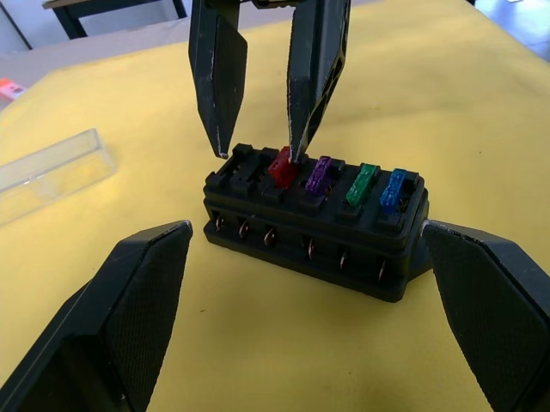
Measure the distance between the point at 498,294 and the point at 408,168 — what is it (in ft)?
0.397

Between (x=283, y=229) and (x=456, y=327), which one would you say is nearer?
(x=456, y=327)

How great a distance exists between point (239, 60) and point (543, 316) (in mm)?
141

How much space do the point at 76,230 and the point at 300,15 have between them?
0.173 meters

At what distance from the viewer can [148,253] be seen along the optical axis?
7.5 centimetres

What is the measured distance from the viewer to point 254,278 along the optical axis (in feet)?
0.495

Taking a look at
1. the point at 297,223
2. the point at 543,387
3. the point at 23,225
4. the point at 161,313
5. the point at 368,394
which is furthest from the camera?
the point at 23,225

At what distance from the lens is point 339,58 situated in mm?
126

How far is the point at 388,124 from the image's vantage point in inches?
8.33

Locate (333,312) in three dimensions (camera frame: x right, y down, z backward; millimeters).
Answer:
(23, 42, -131)

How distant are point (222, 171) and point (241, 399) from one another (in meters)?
0.093

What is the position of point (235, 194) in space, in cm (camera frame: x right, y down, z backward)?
(-1.7, -0.4, -14.9)

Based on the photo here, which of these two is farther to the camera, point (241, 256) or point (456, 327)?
point (241, 256)

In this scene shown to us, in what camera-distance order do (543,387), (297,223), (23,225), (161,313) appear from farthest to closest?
(23,225), (297,223), (161,313), (543,387)

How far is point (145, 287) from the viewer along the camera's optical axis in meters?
0.071

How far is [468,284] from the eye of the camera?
3.04 inches

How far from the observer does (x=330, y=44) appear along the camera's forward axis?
0.114 metres

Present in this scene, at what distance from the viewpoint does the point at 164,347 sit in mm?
82

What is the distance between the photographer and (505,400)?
0.065m

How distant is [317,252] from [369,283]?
24 millimetres

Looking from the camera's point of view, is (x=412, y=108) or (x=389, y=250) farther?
(x=412, y=108)

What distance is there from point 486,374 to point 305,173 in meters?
0.096

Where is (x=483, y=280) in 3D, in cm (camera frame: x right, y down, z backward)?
(4.5, 1.7, -7.2)
